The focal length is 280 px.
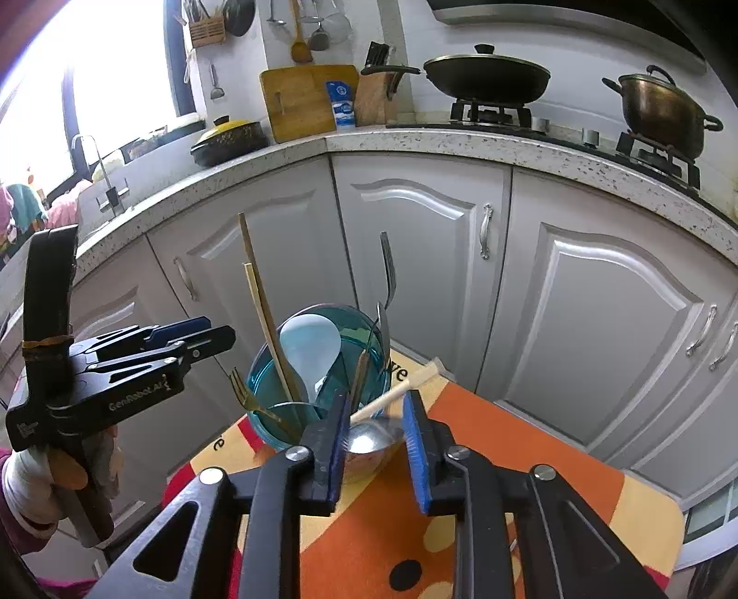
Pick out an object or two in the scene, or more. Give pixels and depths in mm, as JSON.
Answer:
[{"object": "cup", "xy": [270, 388], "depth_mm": 238}, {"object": "counter", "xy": [415, 138], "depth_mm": 420}]

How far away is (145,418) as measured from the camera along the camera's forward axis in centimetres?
51.7

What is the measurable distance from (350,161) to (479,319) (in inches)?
18.47

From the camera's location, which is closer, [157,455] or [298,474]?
[298,474]

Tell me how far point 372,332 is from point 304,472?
0.158m

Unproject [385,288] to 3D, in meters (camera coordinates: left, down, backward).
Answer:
(-0.038, -0.107, -0.790)

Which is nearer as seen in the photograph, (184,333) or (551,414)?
(184,333)

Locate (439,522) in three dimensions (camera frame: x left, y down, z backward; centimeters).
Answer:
(-6.5, 18.6, -21.9)

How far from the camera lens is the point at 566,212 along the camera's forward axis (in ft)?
1.098

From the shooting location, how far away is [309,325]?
0.242 meters

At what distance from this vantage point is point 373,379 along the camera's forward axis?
0.231 metres

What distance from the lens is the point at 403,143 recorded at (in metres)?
0.442

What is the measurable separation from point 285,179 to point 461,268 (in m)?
0.439

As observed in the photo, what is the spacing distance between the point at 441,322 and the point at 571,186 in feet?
1.515

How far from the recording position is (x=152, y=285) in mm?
444

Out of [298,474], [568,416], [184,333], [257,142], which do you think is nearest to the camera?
[298,474]

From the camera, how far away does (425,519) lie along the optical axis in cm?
22.3

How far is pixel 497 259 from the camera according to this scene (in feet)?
1.590
